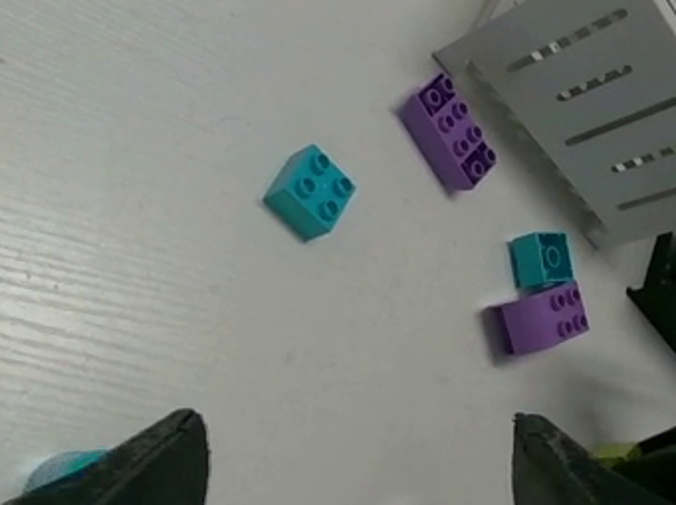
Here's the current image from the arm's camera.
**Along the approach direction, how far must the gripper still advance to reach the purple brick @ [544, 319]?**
approximately 21.2 cm

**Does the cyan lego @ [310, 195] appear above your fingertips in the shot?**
yes

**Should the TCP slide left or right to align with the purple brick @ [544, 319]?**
right

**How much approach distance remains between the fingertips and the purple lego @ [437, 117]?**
approximately 29.3 cm

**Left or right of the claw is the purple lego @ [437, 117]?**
right

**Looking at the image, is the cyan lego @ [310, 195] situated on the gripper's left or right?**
left

